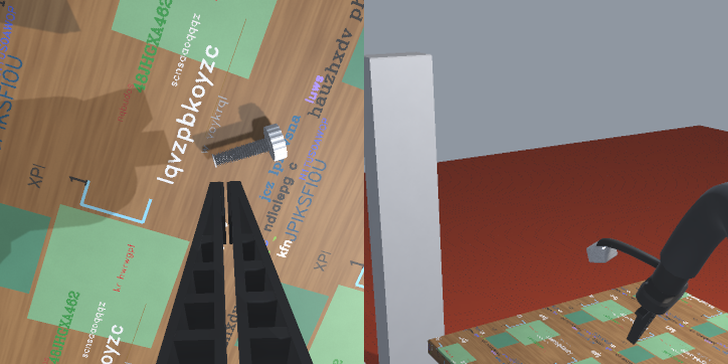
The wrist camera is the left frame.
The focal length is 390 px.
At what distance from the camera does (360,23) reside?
0.197 metres

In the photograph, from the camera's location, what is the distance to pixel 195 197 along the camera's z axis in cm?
22.4

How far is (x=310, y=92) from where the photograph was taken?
0.207 m

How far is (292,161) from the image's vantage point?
0.218 metres

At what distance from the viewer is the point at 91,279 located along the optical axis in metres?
0.238

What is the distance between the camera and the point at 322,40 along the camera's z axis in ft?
0.653

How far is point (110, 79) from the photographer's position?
205mm

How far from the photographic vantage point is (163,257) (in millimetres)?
235

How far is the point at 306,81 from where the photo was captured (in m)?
0.205
